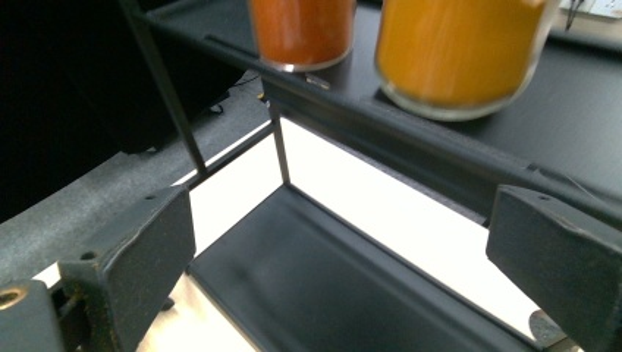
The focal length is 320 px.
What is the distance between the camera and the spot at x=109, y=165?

150.3 cm

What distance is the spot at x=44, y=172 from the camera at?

115.9 cm

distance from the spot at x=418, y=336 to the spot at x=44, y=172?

137.0 cm

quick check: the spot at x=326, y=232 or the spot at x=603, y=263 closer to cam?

The spot at x=603, y=263

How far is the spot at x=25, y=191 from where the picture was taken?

114.4 cm

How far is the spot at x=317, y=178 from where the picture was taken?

54.0 cm

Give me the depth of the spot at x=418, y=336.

36.7 cm

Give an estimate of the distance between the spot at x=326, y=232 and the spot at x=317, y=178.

10.8 cm

